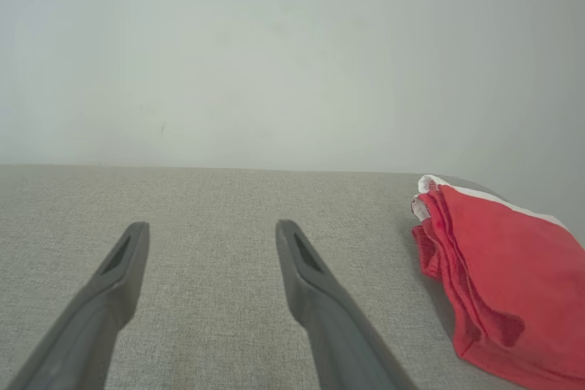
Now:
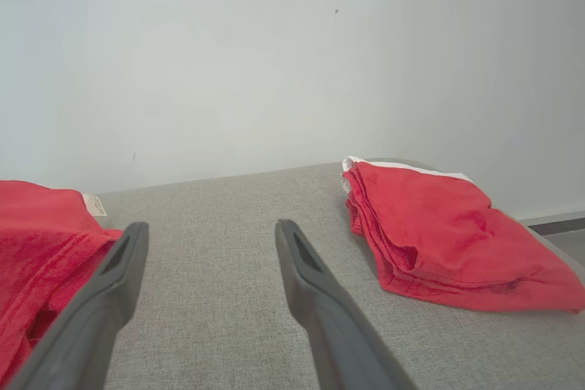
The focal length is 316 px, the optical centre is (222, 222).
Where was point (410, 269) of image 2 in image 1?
[508, 344]
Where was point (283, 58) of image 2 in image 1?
[350, 43]
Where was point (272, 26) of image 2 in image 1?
[346, 4]
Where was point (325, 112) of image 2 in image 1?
[386, 112]
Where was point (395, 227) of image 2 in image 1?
[487, 280]
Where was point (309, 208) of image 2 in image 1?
[365, 227]
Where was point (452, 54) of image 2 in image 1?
[544, 70]
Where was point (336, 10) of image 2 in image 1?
out of view
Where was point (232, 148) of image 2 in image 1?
[273, 137]
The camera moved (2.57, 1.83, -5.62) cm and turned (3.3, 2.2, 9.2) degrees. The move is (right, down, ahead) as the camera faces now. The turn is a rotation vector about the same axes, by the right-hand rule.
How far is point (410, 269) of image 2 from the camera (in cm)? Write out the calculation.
Same point in image 1: (508, 344)
Lens distortion: too large to triangulate
Depth by eye ~ 23.1 cm
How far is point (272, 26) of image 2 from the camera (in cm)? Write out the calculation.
Same point in image 1: (346, 4)
Lens distortion: small
Corrected for the turn = (346, 4) rotated by (-3.3, -2.2, -9.2) degrees = (295, 17)
Parallax in x = 295 - 272 = 23 px
Pixels from centre = 295 - 222 = 73 px
Depth = (focal length * move right - pixels from centre * move ahead) / parallax = (316 * 2.57 - 73 * (-5.62)) / 23 = (812.12 - (-410.26)) / 23 = 1222.38 / 23 = 53.1 cm
